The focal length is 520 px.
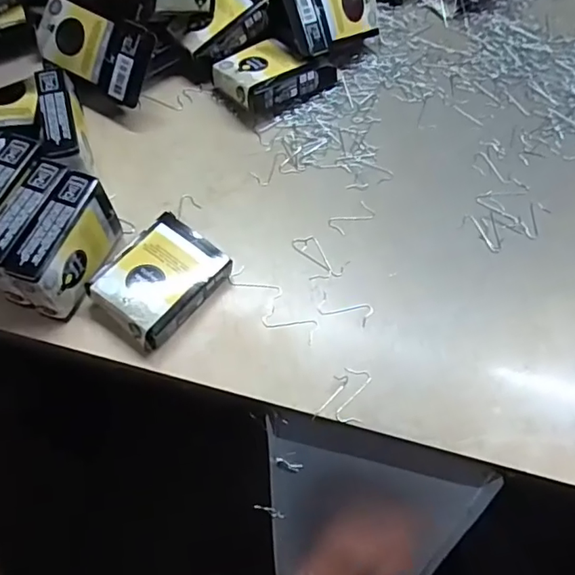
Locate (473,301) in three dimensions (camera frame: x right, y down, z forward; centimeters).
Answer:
(13.0, 0.9, 36.5)

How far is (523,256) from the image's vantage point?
0.38 m

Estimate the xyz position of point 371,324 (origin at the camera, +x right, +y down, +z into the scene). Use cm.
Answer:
(5.5, 2.5, 34.6)

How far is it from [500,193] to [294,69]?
187 millimetres

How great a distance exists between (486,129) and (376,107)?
0.312ft

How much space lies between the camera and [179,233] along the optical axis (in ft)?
1.10

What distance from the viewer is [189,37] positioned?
0.41 m

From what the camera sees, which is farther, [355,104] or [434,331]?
[355,104]

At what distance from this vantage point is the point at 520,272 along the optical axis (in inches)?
14.95

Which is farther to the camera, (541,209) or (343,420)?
(541,209)

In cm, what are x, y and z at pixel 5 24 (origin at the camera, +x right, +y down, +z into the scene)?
(-20.0, -18.7, 37.3)

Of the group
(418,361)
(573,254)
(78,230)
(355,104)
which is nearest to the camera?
(78,230)

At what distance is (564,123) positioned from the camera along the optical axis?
0.45m

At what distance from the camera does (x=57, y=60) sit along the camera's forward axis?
39.4cm

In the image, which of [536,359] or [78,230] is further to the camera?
[536,359]

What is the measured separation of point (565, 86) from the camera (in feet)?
1.56

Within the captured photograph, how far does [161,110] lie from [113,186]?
0.08 metres

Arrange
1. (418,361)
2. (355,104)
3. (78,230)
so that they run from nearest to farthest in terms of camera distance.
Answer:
(78,230)
(418,361)
(355,104)

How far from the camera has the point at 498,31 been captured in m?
0.50

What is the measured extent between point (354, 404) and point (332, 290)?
3.09 inches

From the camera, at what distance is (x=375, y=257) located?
37.0 centimetres

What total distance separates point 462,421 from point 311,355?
0.10 metres

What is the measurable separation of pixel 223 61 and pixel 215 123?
0.161 ft
